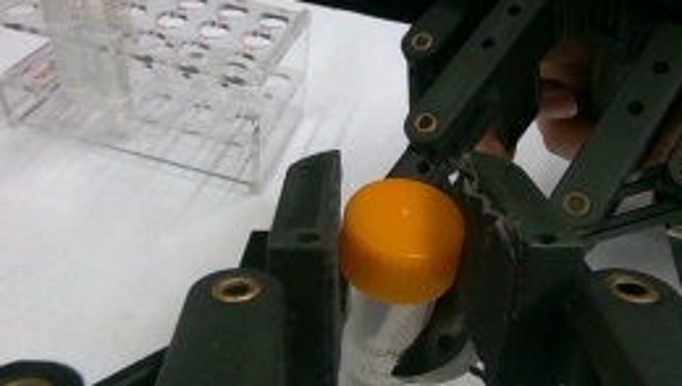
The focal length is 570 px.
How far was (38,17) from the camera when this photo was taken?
0.948ft

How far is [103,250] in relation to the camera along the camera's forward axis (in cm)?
27.1

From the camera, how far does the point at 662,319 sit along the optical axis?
64mm

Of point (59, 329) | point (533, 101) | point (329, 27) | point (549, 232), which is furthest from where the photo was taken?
point (329, 27)

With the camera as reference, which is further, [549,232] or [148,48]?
[148,48]

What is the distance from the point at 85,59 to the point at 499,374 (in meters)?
0.280

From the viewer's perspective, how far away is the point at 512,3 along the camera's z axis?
5.42 inches

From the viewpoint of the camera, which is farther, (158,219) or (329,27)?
(329,27)

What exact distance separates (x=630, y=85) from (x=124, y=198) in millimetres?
250

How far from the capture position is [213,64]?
0.278 m

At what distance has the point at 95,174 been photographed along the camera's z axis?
0.307 metres

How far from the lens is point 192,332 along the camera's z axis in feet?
0.205

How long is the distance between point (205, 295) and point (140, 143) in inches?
10.91

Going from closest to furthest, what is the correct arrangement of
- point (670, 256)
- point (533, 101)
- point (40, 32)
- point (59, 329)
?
point (533, 101), point (59, 329), point (40, 32), point (670, 256)

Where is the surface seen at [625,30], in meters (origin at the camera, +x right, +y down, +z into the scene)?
(0.068, -0.039, 0.134)

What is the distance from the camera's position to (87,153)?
0.319 metres

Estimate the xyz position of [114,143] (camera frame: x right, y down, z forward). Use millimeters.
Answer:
(-128, -28, 323)

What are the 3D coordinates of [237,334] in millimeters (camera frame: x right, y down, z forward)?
(-11, 15, 62)

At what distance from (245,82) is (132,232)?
0.092 metres

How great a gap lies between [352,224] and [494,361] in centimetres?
2.9

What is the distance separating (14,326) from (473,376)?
0.635 feet

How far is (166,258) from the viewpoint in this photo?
0.271 m

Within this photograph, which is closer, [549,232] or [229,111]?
[549,232]
